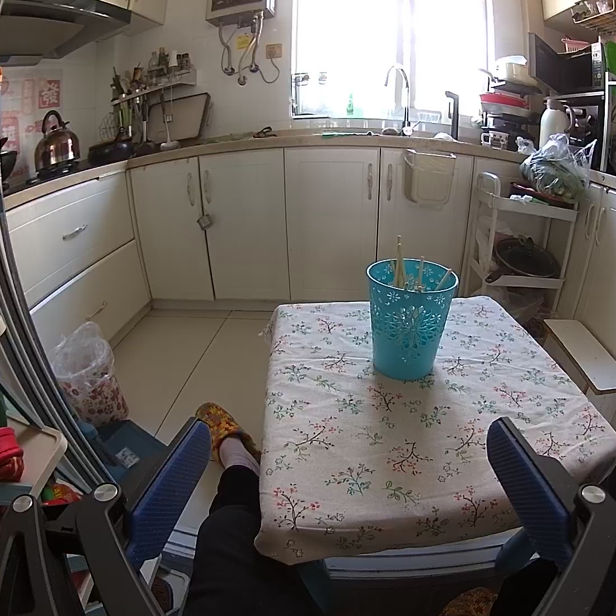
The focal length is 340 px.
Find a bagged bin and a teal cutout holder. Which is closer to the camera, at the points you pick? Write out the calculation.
Bagged bin: at (87, 375), depth ≈ 76.8 cm
Teal cutout holder: at (411, 322), depth ≈ 46.8 cm
Depths: 46.8 < 76.8
Answer: teal cutout holder
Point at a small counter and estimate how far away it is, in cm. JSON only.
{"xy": [404, 464], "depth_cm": 38.3}
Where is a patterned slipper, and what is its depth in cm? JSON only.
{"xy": [226, 430], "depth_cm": 84.2}
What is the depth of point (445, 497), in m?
0.34
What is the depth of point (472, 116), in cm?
156.9
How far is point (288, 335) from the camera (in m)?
0.63
